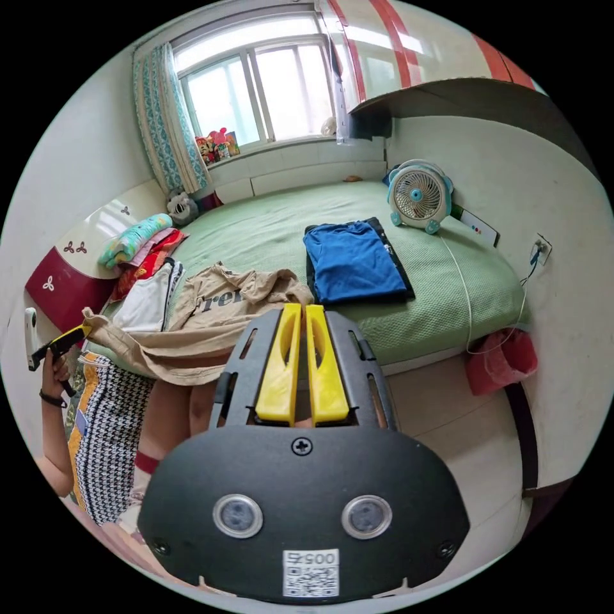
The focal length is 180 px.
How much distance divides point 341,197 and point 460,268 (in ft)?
3.472

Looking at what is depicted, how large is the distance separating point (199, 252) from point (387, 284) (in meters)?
1.114

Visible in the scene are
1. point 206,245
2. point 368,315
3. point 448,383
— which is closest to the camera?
point 368,315

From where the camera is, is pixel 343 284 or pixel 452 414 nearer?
pixel 343 284

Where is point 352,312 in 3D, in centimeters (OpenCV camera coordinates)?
(12.5, 0.4, 51.8)

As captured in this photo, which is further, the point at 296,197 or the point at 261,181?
the point at 261,181

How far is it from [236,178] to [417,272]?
204.8 cm

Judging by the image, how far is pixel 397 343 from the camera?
0.490m

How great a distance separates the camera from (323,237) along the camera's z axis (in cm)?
62.9

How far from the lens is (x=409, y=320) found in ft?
1.618

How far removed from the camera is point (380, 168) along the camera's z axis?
1.615 meters

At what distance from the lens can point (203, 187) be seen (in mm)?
1493

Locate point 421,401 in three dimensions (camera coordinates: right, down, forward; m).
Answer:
(0.608, 0.495, 0.794)

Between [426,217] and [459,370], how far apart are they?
0.906 meters

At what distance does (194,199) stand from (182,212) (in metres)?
0.286

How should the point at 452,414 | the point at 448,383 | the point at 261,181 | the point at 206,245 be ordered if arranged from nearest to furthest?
the point at 452,414
the point at 448,383
the point at 206,245
the point at 261,181

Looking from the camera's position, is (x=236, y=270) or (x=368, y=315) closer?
(x=368, y=315)

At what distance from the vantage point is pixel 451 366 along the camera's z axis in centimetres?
86.9

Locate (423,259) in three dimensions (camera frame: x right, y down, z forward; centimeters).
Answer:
(45.6, -20.7, 62.2)

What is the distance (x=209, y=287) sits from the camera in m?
0.722

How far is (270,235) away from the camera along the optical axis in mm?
922

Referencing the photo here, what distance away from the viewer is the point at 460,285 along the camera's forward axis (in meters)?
0.510

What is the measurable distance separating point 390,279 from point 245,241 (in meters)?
0.808
